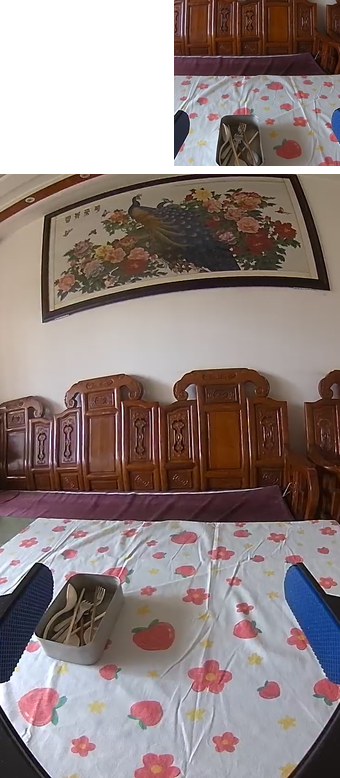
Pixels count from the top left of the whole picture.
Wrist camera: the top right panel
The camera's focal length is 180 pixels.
Of the spot at x=189, y=88 and the spot at x=310, y=18, the one nearer the lens is the spot at x=189, y=88.
The camera's distance to the spot at x=190, y=151 comes out to fifty centimetres.
From the lens, the spot at x=209, y=139 is about fifty-five centimetres away.
Between the spot at x=316, y=124 and the spot at x=192, y=47, the more distant from the lens is the spot at x=192, y=47.
